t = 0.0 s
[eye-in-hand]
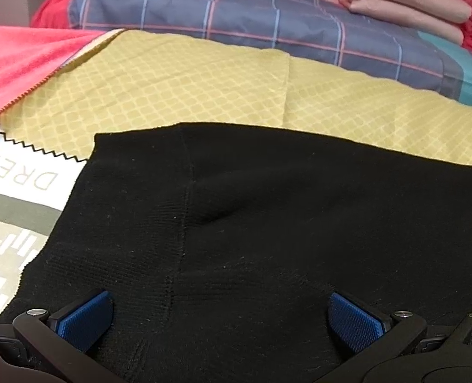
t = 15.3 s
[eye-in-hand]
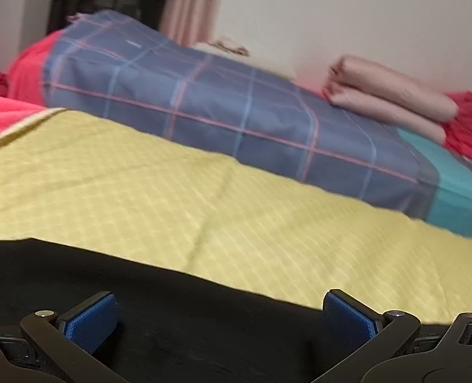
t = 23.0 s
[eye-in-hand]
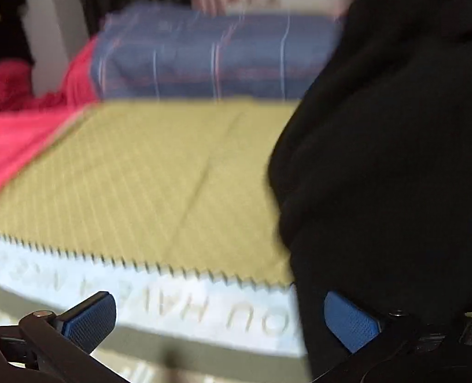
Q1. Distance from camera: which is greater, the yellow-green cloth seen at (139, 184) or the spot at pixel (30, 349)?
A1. The yellow-green cloth seen at (139, 184)

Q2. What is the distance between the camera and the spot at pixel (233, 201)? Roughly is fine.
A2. 29 centimeters

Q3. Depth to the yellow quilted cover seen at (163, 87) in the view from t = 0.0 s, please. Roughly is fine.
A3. 30 centimeters

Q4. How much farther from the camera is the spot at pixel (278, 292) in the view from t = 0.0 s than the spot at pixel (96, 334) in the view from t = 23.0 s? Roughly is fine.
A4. 4 centimeters

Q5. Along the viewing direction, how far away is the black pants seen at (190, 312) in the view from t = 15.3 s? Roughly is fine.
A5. 19 centimeters

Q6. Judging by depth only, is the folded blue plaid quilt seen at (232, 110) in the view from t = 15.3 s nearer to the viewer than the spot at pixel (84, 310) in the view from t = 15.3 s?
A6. Nope

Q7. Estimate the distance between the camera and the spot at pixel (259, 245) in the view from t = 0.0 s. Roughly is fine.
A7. 18 centimeters

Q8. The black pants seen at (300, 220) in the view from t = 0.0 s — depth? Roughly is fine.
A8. 20 centimeters

